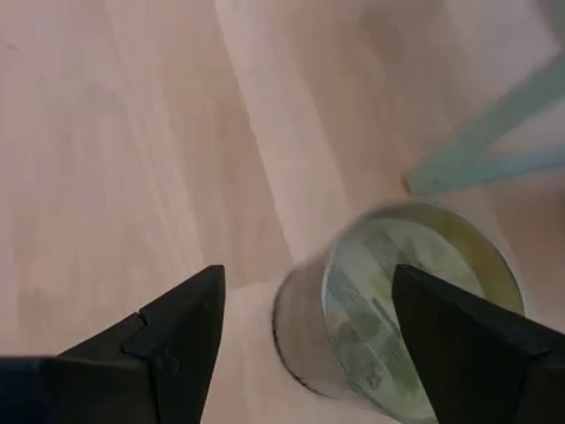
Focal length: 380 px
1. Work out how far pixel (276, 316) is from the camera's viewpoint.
19.8 cm.
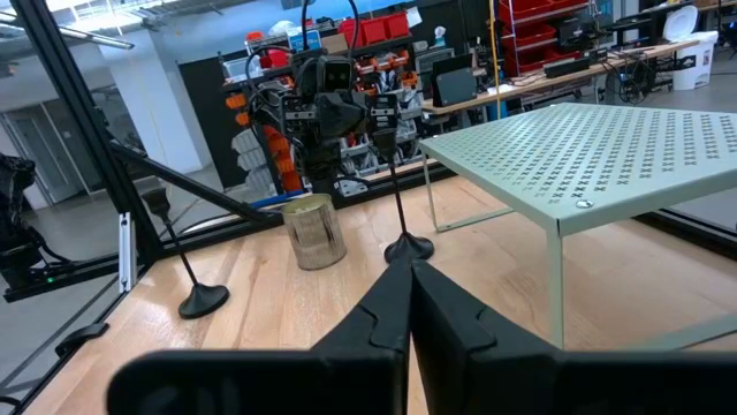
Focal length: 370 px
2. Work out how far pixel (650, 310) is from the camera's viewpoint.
31.4 cm.
